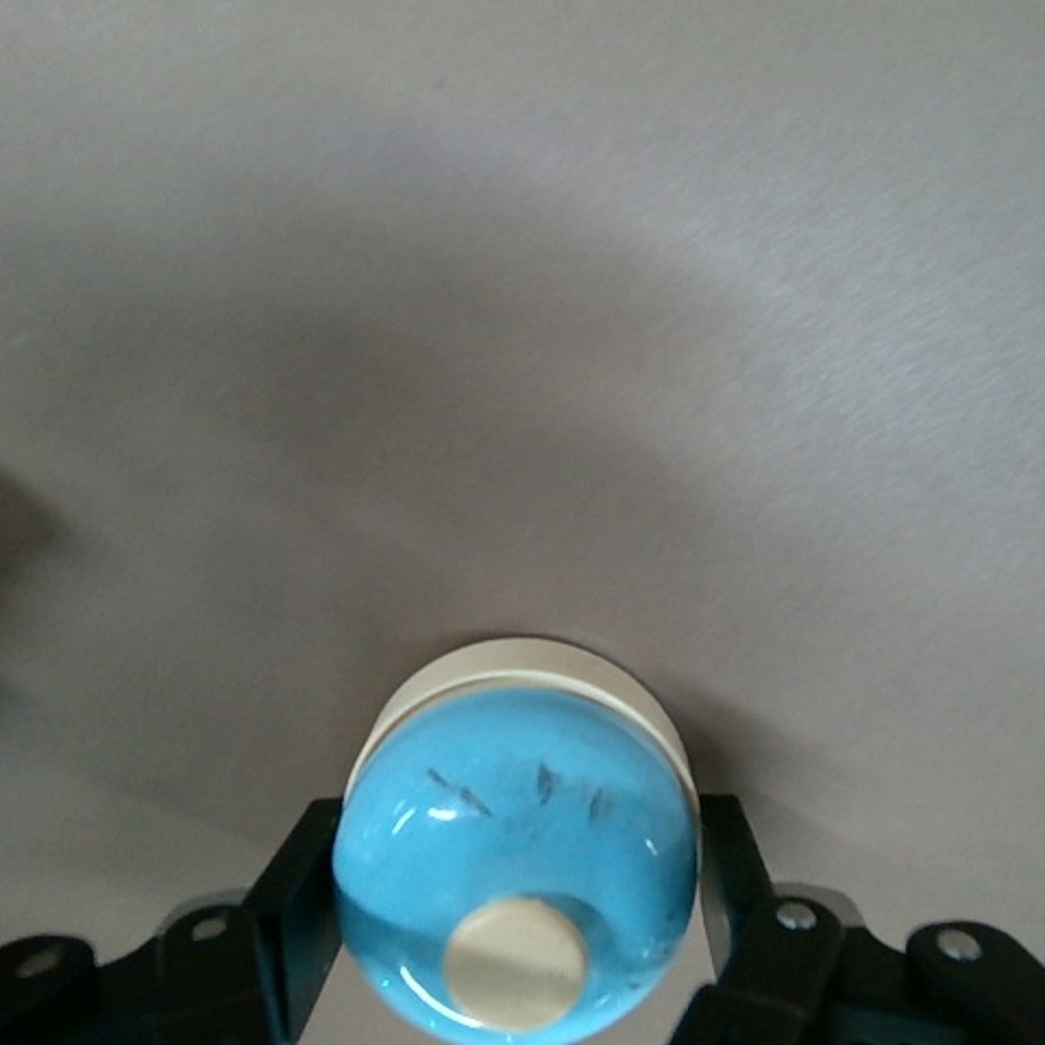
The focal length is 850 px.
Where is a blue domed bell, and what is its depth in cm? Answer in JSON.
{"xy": [521, 861], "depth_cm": 11.6}
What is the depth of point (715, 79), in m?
0.127
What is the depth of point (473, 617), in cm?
14.6
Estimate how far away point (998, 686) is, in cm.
14.8
